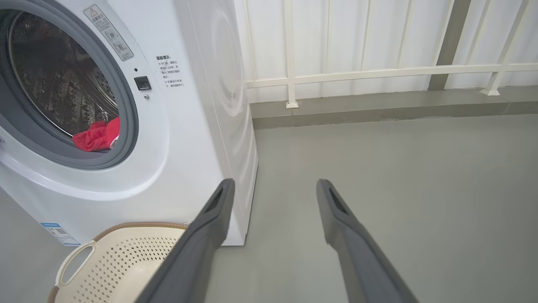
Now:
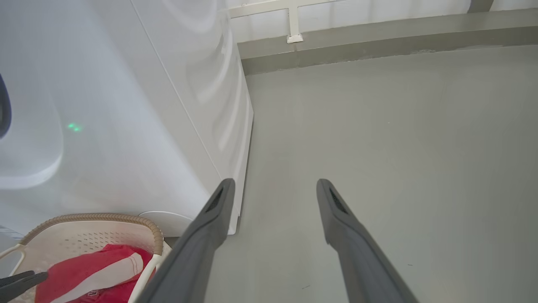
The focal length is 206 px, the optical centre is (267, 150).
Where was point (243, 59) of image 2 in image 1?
[253, 118]
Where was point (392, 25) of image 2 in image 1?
[367, 98]
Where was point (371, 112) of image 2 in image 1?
[348, 163]
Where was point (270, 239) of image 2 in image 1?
[269, 252]
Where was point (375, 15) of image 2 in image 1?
[354, 90]
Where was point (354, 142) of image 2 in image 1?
[335, 184]
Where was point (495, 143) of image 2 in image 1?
[438, 188]
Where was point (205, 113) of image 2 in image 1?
[234, 157]
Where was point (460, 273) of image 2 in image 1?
[406, 277]
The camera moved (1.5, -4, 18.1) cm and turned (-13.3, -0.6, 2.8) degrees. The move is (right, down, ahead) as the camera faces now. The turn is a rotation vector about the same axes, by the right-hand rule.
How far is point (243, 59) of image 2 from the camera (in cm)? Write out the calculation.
Match in image 1: (253, 118)
Lens distortion: small
Corrected for the turn = (253, 118) rotated by (13.3, 0.6, -2.8) degrees = (251, 67)
Shift in x = 251 - 243 = 8 px, too small to triangulate
Depth ≈ 84.9 cm
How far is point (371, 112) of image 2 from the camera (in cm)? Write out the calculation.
Match in image 1: (348, 163)
Lens distortion: small
Corrected for the turn = (348, 163) rotated by (13.3, 0.6, -2.8) degrees = (351, 111)
Shift in x = 351 - 371 = -20 px
Pixels from centre = 351 - 267 = 84 px
Depth = (focal length × move right - pixels from centre × move ahead) / shift = (206 × 1.5 - 84 × 18.1) / (-20) = (309 - 1520.4) / (-20) = -1211.4 / (-20) = 60.6 cm
